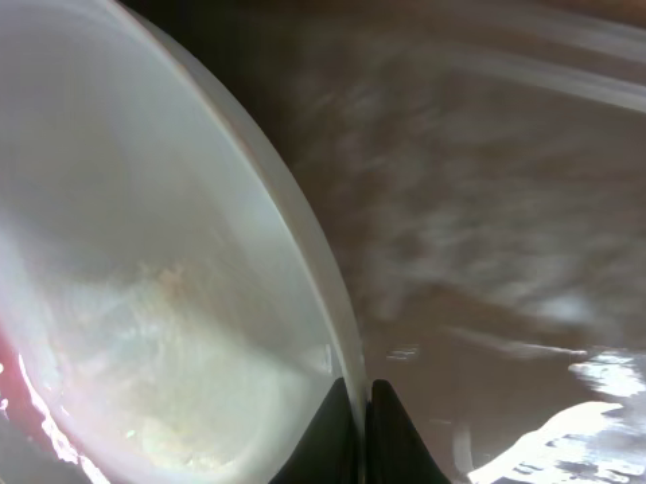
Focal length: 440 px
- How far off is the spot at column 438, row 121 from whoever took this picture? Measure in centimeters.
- 14.4 centimeters.
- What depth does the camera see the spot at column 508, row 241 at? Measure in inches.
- 5.9 inches.
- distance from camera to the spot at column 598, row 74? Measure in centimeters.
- 13.4 centimeters.
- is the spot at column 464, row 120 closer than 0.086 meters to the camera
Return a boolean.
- False
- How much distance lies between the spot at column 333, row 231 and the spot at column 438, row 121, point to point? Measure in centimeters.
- 5.2 centimeters.
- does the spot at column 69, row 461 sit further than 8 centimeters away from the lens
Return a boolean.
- True
